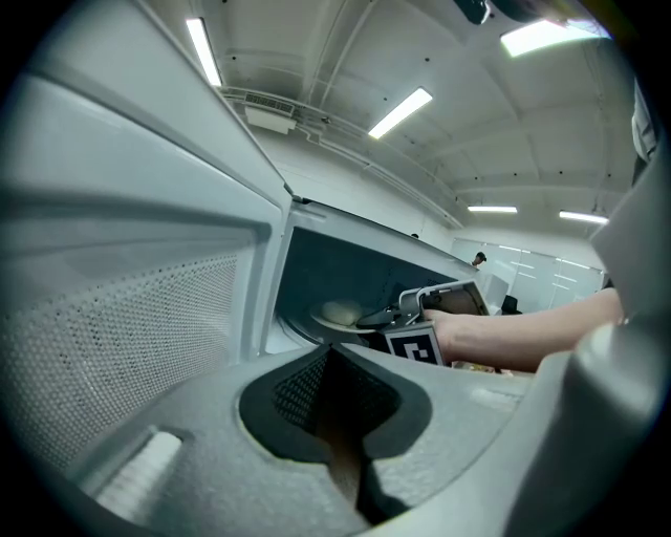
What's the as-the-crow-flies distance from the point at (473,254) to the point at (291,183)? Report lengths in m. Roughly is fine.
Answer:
5.1 m
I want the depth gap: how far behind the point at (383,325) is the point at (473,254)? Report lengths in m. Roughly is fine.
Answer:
3.4 m
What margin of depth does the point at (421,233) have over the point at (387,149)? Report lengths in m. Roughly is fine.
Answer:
1.1 m
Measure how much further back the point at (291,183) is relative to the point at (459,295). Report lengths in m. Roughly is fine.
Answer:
2.9 m
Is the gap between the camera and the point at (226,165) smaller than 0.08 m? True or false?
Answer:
true
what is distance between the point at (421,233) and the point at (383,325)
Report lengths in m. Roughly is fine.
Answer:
4.7 m
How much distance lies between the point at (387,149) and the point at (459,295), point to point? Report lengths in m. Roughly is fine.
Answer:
4.0 m
